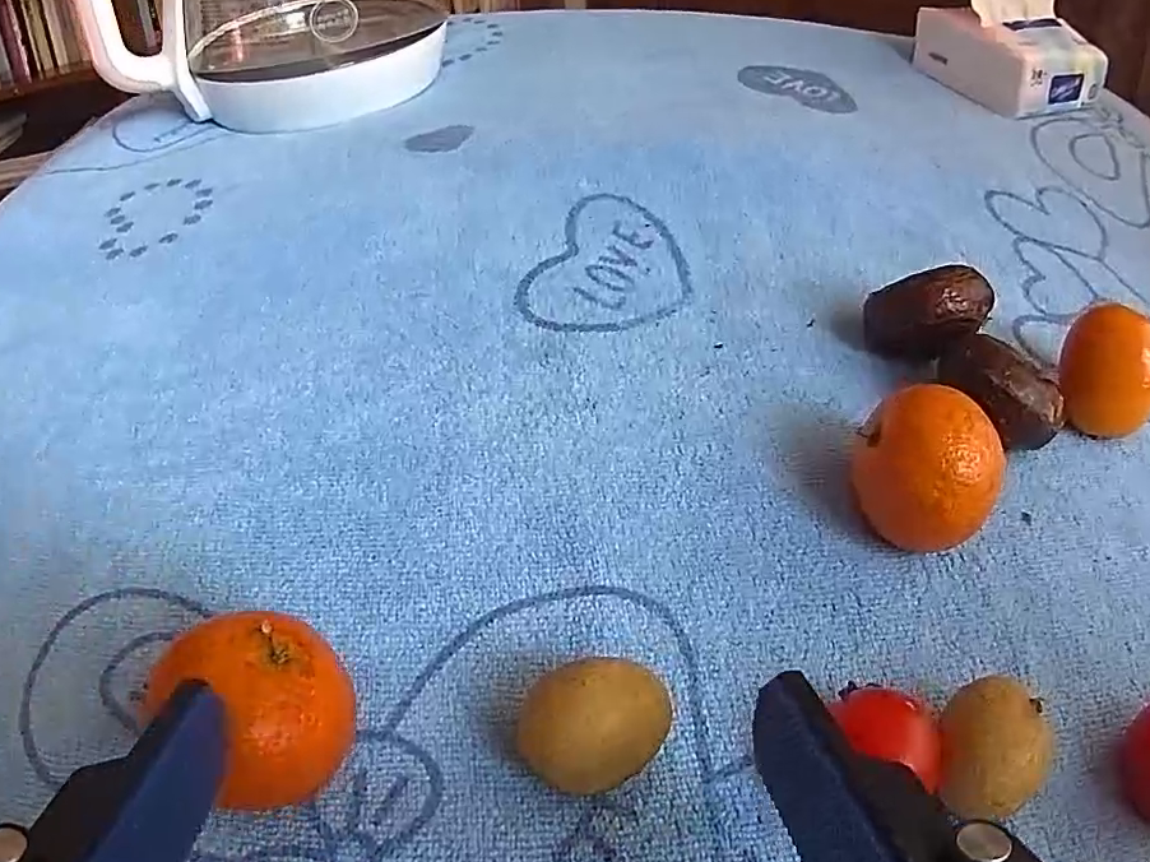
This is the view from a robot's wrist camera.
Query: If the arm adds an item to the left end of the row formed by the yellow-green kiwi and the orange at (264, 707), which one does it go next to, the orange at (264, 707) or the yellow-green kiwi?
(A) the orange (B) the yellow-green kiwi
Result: A
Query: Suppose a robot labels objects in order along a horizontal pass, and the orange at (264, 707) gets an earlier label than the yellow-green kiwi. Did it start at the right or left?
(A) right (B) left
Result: B
